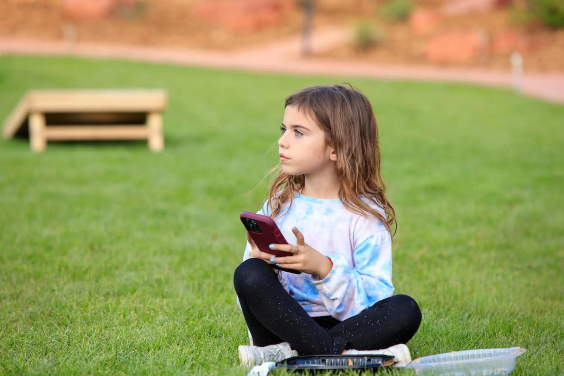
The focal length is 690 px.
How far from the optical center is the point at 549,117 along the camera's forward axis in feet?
38.2

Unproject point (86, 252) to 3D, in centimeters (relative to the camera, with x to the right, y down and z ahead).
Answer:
(-132, 43, 465)

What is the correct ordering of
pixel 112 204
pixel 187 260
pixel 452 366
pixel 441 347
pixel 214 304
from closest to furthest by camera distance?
pixel 452 366 < pixel 441 347 < pixel 214 304 < pixel 187 260 < pixel 112 204

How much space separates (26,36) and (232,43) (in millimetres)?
6675

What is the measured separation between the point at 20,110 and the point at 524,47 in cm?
1507

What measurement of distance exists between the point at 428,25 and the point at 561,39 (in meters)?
4.53

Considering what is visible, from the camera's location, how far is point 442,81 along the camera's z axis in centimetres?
1631

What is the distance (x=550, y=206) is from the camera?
6.28 meters

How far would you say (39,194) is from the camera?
6328 millimetres

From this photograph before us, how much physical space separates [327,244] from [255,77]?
14.3 metres

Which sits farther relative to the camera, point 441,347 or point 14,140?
point 14,140

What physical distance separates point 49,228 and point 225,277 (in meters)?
1.72

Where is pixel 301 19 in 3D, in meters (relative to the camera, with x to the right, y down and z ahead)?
(0.75, -6.47, 26.27)

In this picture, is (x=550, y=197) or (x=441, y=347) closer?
(x=441, y=347)

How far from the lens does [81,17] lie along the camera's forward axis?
78.8ft

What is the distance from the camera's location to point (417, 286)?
4.09 meters

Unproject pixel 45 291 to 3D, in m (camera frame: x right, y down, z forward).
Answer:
(-1.31, 0.58, 3.81)

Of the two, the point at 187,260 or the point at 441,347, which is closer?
the point at 441,347

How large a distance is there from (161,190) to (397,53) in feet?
49.8

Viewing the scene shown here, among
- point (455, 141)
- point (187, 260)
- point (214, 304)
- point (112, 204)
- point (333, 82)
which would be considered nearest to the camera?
point (214, 304)

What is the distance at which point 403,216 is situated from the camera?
596 cm

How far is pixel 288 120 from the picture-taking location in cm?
284

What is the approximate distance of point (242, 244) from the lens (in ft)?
16.5
